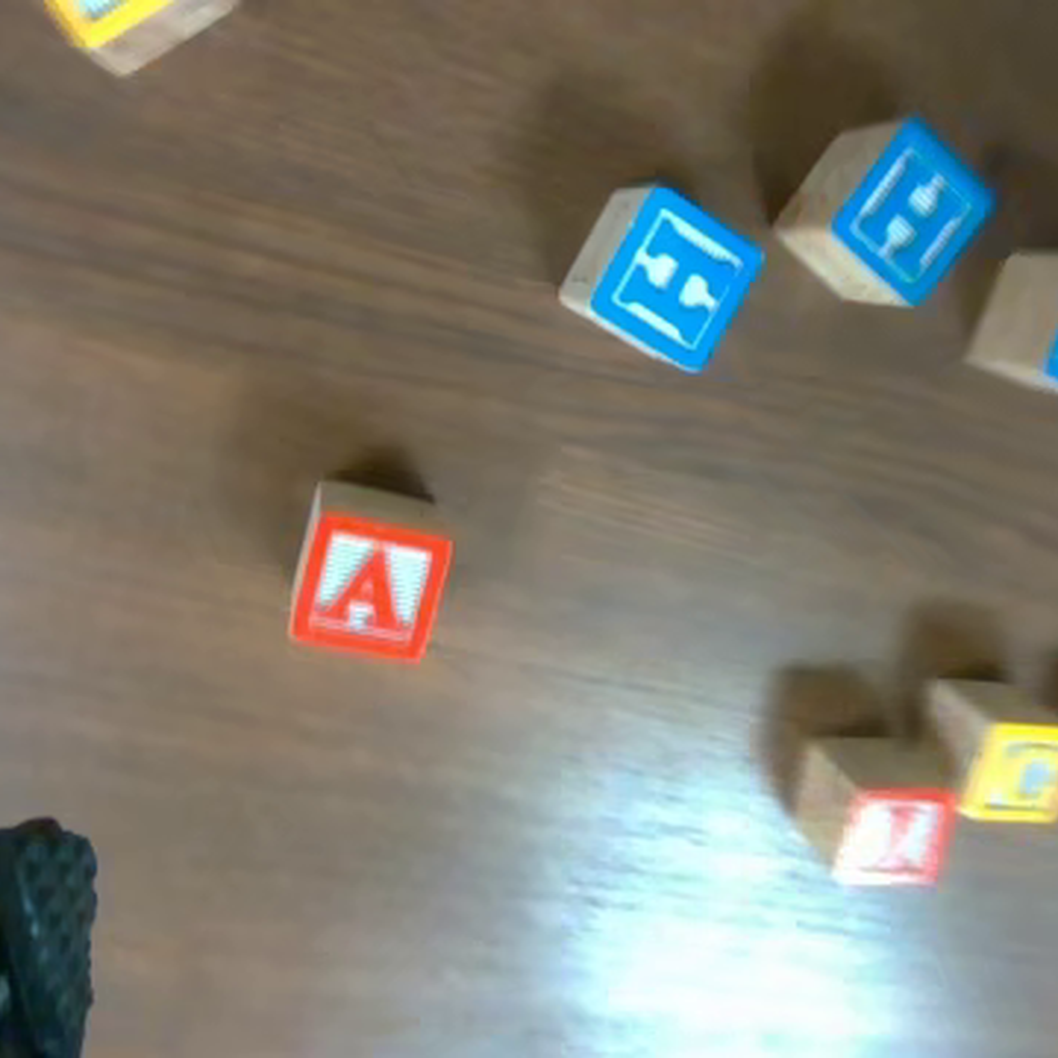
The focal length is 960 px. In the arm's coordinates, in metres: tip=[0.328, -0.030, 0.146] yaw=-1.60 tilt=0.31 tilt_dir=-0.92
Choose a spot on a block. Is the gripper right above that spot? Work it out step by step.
Block: at (371, 577)
Where the gripper would land: (423, 542)
Error right in the picture ≈ -0.011 m
Error up in the picture ≈ -0.008 m
Picture right, in the arm's axes = (cos(yaw), sin(yaw)) = (cos(-1.60), sin(-1.60)) = (-0.029, -1.000)
Picture up, in the arm's axes = (-sin(yaw), cos(yaw)) = (1.000, -0.029)
Move = error right × picture right + error up × picture up = -0.011 × (-0.029, -1.000) + (-0.008) × (1.000, -0.029) = (-0.008, 0.011) m
Target = tip + move = (0.328, -0.030) + (-0.008, 0.011) = (0.320, -0.019) m
Distance to move = √((-0.008)² + 0.011²) = 0.014 m
Lined up (within 0.02 m)? 0.014 < 0.02, so yes
